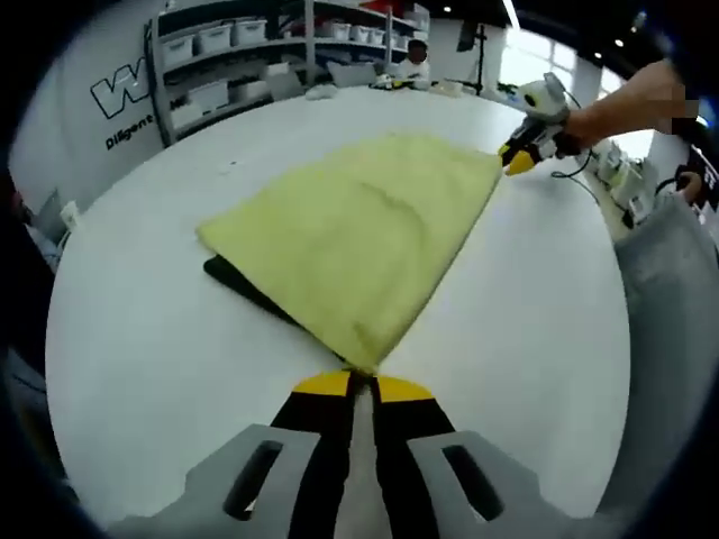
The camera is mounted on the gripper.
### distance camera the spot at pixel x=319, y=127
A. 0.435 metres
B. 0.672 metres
A. 0.435 metres

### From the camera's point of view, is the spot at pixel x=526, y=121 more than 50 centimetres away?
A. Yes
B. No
B. No

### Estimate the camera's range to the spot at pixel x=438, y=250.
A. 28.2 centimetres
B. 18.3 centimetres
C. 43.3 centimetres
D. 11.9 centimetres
B. 18.3 centimetres

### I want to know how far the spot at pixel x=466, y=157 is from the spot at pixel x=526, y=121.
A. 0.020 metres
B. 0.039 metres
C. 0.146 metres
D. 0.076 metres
C. 0.146 metres

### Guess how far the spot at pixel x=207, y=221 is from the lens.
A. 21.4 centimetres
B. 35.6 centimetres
A. 21.4 centimetres

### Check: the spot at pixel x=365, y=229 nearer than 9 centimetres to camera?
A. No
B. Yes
A. No

